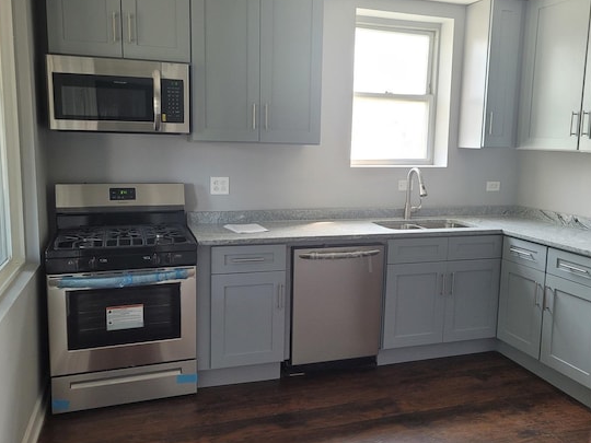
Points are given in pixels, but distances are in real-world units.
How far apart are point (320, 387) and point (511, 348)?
137 cm

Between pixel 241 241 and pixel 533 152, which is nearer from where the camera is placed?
pixel 241 241

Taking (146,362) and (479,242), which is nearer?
(146,362)

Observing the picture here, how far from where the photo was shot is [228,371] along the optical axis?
3025 millimetres

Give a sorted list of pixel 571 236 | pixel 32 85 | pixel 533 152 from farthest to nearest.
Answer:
pixel 533 152 → pixel 571 236 → pixel 32 85

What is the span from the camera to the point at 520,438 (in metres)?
2.53

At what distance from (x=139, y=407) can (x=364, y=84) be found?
254 centimetres

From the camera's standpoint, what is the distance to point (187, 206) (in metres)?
3.28

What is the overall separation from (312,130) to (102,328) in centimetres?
163

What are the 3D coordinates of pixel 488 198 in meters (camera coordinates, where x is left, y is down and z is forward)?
(-1.51, -0.18, 3.98)

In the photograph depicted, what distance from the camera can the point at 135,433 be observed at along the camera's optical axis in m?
2.52

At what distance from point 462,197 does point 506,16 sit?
1306mm

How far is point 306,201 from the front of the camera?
3544 mm

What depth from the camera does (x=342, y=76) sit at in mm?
3478

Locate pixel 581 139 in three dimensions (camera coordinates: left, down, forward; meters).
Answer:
(-1.75, -0.50, 3.11)

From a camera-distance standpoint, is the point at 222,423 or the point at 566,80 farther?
the point at 566,80

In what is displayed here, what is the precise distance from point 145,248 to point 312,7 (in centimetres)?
171

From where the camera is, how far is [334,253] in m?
3.04

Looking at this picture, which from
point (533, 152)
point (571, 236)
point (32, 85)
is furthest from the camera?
point (533, 152)

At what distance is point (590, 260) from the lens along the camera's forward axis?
8.93 feet

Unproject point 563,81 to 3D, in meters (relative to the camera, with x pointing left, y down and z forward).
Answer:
(-1.70, -0.89, 3.22)

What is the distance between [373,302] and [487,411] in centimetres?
86

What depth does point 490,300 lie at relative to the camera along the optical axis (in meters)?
3.43
